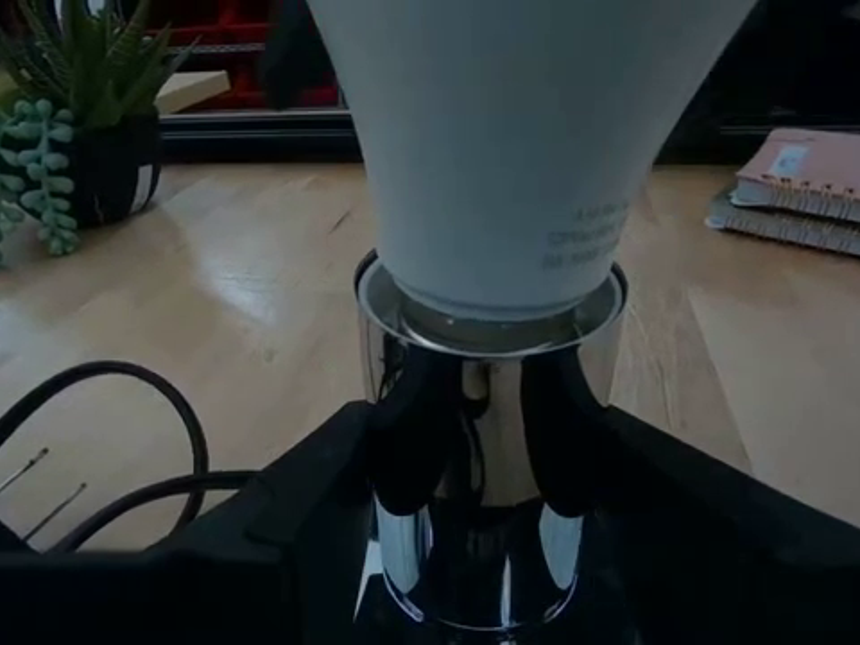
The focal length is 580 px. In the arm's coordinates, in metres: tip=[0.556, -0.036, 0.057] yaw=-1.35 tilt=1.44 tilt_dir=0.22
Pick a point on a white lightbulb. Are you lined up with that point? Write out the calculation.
White lightbulb: at (520, 97)
Spot straight below the gripper: (477, 586)
Offset right in the picture ≈ 0.001 m
Offset up in the picture ≈ -0.025 m, after correcting for the viewing angle (in raw pixels, the point is above the landing spot)
Picture right, in the arm's axes = (cos(yaw), sin(yaw)) = (cos(-1.35), sin(-1.35)) = (0.219, -0.976)
Picture up, in the arm's axes = (-sin(yaw), cos(yaw)) = (0.976, 0.219)
Move = offset right × picture right + offset up × picture up = 0.001 × (0.219, -0.976) + (-0.025) × (0.976, 0.219) = (-0.024, -0.006) m
Goal = tip + move = (0.556, -0.036) + (-0.024, -0.006) = (0.532, -0.042) m
Length of the move = √((-0.024)² + (-0.006)²) = 0.025 m
Lined up (within 0.02 m)? 0.025 ≥ 0.02, so no
